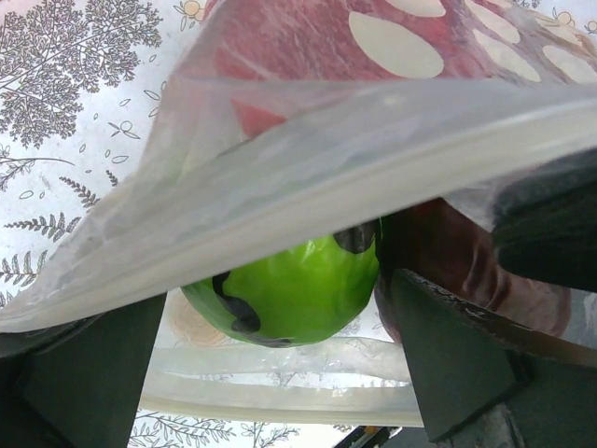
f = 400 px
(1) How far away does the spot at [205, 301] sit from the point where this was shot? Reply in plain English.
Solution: Maybe 5.2 inches.
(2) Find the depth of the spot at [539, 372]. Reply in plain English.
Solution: I'd estimate 2.6 inches.
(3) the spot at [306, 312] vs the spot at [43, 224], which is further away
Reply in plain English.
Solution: The spot at [43, 224], by depth.
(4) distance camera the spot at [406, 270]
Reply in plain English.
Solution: 5.5 inches, roughly.
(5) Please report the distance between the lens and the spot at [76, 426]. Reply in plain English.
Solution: Around 3.3 inches.
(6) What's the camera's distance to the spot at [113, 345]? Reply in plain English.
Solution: 4.0 inches, roughly.
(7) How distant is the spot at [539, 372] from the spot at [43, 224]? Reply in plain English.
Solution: About 10.1 inches apart.
